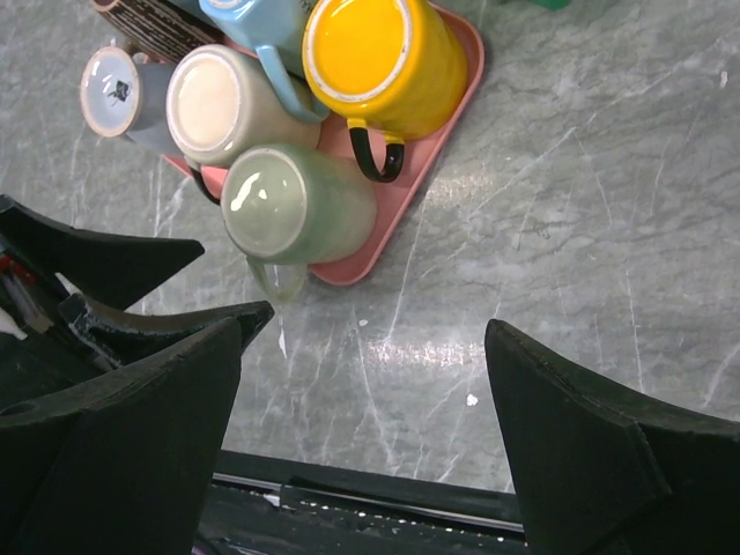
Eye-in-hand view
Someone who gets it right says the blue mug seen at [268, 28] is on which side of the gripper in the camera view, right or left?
left

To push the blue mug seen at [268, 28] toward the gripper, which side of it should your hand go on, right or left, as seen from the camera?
left

